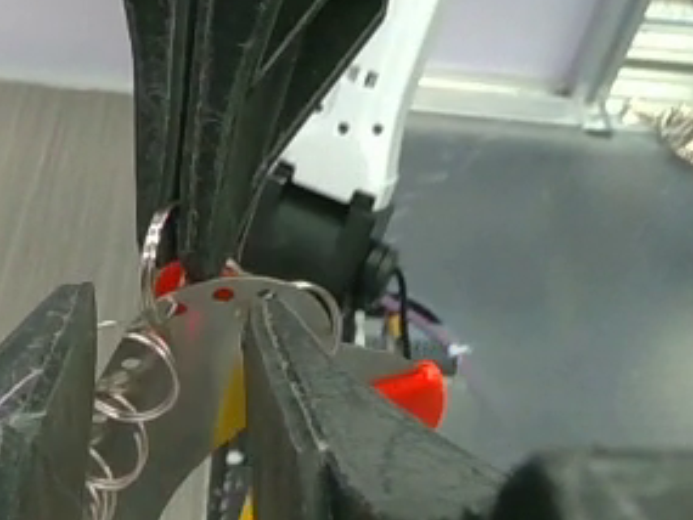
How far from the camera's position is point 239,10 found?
0.159 metres

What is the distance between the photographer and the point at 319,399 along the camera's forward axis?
0.101 m

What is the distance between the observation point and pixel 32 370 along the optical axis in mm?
103

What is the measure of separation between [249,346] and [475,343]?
0.551 m

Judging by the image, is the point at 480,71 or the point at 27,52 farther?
the point at 480,71

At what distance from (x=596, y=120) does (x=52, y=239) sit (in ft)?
1.555

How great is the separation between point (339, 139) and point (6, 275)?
0.893 feet

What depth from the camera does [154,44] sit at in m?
0.163

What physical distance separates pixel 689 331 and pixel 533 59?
0.277m

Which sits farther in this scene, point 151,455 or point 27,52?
point 27,52

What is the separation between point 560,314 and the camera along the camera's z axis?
702 mm

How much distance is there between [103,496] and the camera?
0.184 meters

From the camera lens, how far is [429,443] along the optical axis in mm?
91

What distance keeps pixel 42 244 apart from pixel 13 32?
0.242 metres

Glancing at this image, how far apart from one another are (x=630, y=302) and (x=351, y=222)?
282mm

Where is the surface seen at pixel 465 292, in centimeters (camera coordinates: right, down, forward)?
(8.1, 2.2, 70.1)

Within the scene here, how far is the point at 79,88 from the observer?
2.565 feet

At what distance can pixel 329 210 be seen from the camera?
529mm

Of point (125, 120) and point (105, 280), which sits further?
point (125, 120)

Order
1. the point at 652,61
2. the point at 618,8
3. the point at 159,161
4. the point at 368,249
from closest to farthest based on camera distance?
the point at 159,161, the point at 368,249, the point at 618,8, the point at 652,61

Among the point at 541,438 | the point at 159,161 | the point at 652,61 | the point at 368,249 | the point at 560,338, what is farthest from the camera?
the point at 652,61

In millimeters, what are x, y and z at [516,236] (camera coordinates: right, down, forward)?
(124, -18, 748)

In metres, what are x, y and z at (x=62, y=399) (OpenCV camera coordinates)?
(-0.031, 0.015, 0.101)
